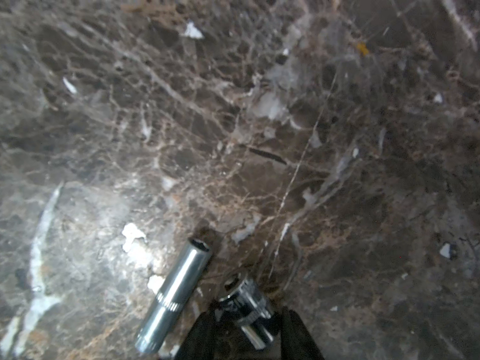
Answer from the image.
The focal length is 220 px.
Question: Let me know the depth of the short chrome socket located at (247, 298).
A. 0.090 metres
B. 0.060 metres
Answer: A

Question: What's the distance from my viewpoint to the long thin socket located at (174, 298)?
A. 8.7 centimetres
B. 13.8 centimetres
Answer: A

